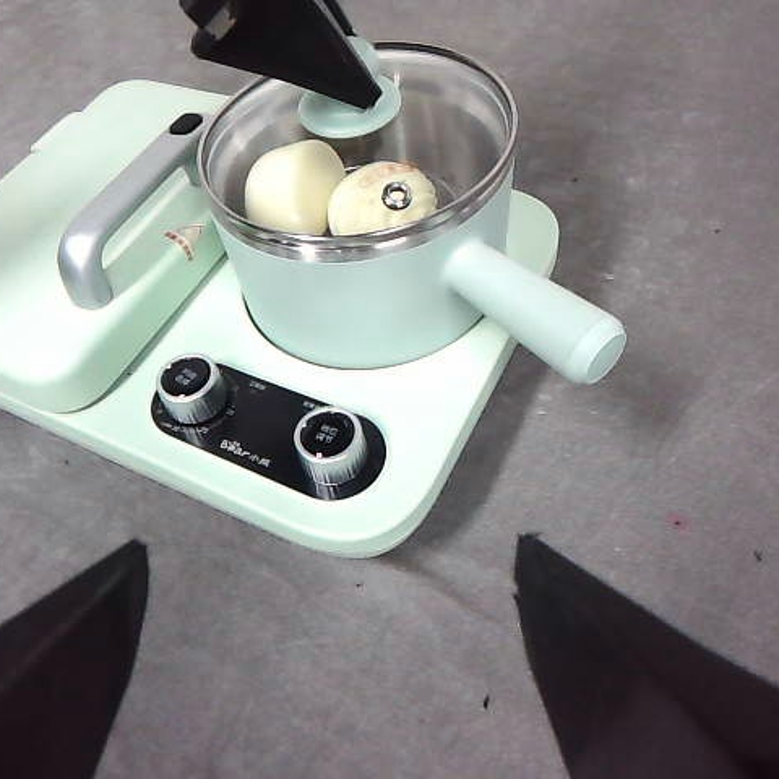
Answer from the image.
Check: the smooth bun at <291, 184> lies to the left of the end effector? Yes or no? Yes
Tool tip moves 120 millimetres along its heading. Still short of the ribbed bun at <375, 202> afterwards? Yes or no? Yes
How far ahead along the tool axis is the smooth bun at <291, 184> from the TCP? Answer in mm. 289 millimetres
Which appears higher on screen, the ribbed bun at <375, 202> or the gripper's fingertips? The ribbed bun at <375, 202>
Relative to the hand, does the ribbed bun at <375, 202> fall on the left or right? Right
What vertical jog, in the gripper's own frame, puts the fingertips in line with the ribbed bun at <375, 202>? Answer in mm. Up by 29 millimetres
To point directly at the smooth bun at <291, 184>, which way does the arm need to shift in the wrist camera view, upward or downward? Up
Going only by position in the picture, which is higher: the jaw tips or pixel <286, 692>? The jaw tips
